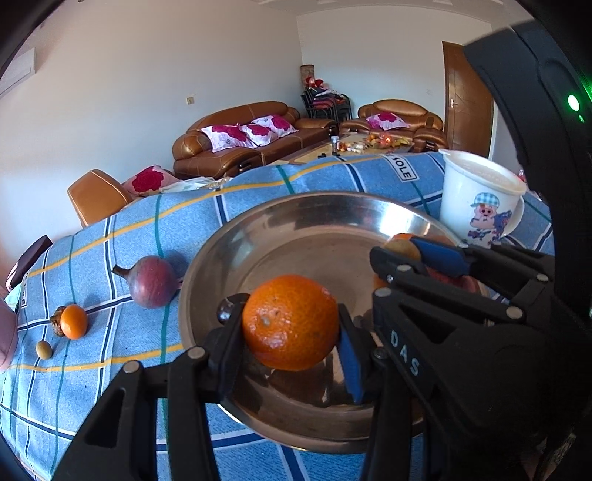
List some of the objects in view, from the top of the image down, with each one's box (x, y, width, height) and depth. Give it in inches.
1. brown leather sofa: [340, 99, 108, 53]; 90.9 in
2. brown leather sofa: [172, 101, 165, 78]; 79.5 in
3. pink floral pillow: [366, 112, 44, 19]; 99.9 in
4. pink floral pillow: [252, 115, 46, 23]; 98.4 in
5. pink floral pillow: [240, 123, 39, 24]; 86.6 in
6. pink floral pillow: [201, 125, 55, 27]; 77.8 in
7. pink floral pillow: [123, 165, 56, 32]; 58.8 in
8. round metal tray: [179, 192, 280, 261]; 9.0 in
9. red fruit: [112, 256, 67, 53]; 6.6 in

